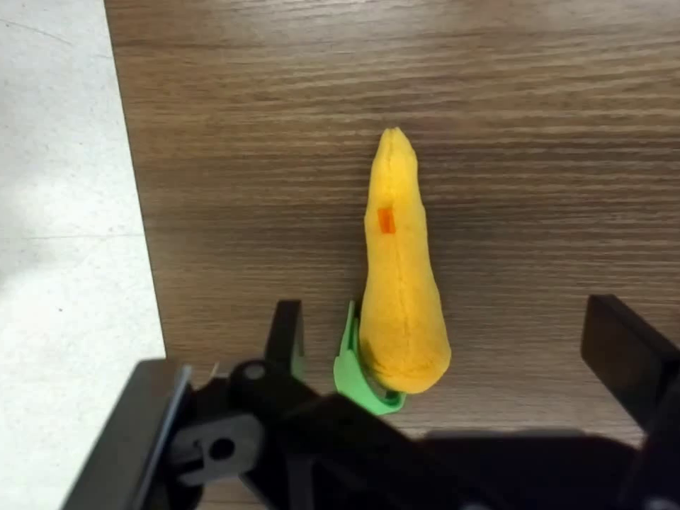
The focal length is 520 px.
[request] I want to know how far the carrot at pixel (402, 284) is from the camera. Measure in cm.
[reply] 18.7
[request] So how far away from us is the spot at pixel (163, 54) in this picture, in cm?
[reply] 24.2
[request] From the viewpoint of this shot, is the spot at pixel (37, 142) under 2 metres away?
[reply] yes
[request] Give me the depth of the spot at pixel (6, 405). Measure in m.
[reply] 1.294
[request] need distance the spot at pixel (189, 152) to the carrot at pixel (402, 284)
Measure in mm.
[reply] 133
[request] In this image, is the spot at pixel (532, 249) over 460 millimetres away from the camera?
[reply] no
